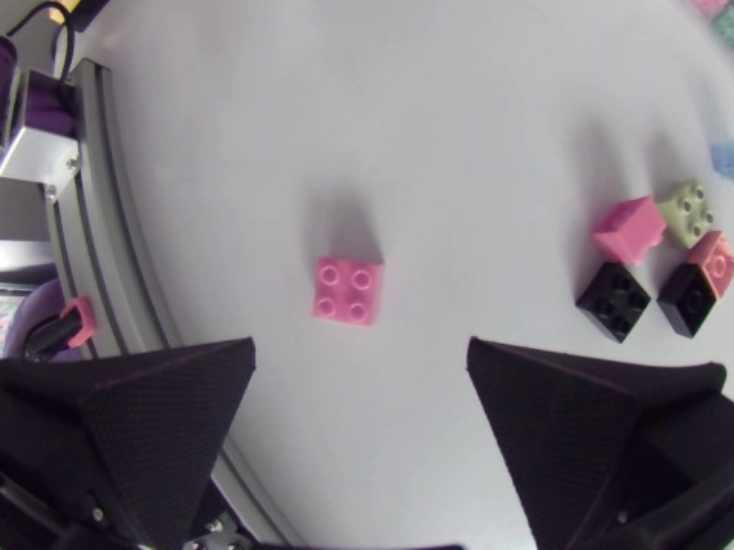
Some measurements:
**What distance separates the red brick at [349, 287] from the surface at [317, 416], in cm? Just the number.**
8.9

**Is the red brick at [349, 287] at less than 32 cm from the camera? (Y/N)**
Y

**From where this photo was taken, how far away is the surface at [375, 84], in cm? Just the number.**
18.1

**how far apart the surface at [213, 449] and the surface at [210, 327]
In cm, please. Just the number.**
14.7

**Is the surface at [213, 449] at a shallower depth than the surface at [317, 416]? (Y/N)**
Y

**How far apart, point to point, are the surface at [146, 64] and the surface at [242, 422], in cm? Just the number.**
29.7

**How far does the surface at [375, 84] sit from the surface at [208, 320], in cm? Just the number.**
18.0

